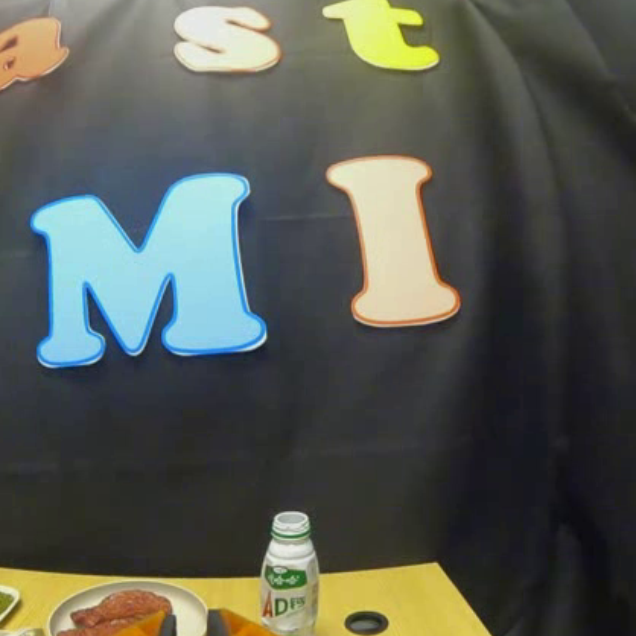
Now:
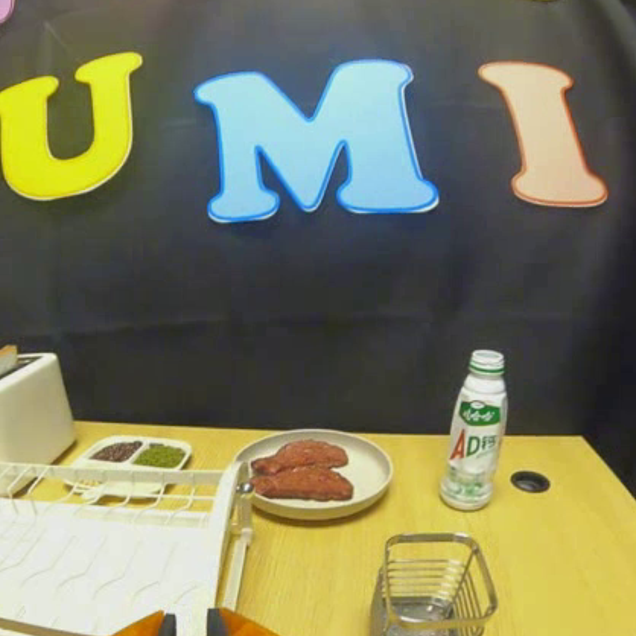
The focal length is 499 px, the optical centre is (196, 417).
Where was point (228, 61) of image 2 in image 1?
[69, 180]
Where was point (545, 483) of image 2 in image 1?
[383, 621]
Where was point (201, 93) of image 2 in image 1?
[37, 221]
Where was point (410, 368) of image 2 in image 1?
[241, 512]
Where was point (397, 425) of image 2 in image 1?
[232, 568]
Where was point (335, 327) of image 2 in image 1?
[160, 473]
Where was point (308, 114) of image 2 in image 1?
[137, 244]
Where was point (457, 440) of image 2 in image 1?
[265, 601]
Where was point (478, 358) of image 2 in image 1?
[279, 523]
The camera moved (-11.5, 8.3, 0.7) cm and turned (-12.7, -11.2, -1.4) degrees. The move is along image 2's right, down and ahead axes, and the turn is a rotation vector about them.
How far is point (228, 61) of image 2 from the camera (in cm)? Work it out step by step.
Same point in image 1: (69, 180)
Lens distortion: too large to triangulate
Depth ≈ 58.2 cm
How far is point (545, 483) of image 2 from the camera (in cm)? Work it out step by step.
Same point in image 1: (383, 621)
Lens distortion: too large to triangulate
Depth ≈ 50.6 cm
